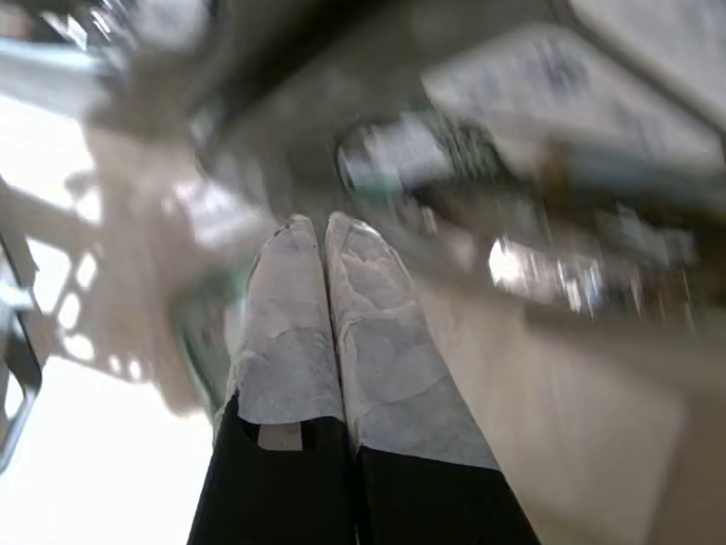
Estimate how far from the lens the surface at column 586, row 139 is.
Approximately 0.451 m.
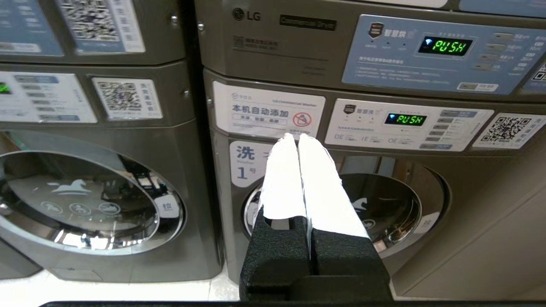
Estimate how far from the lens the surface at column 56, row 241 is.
Approximately 0.830 m.
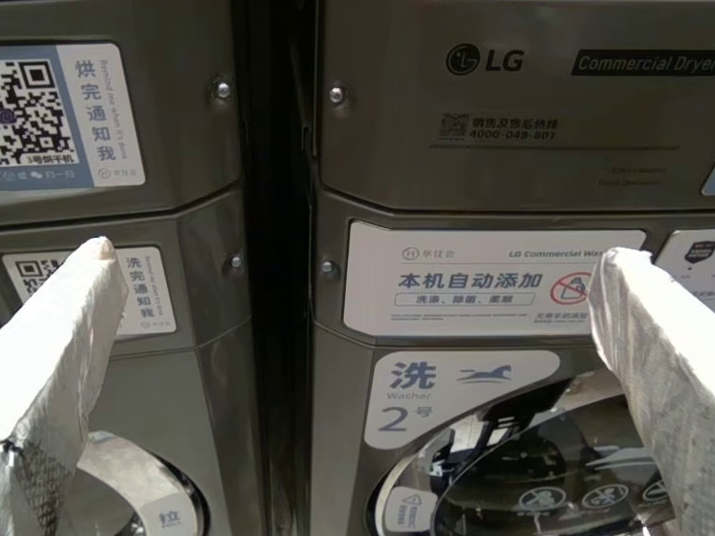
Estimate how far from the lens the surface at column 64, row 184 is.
Approximately 0.350 m.
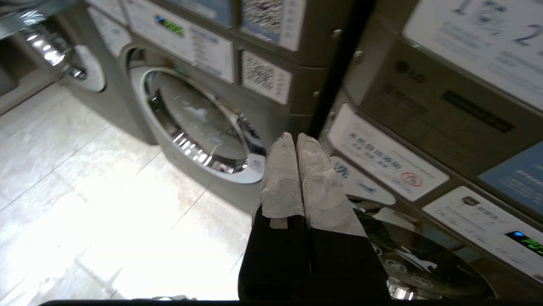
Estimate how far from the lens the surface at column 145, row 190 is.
Approximately 1.318 m.
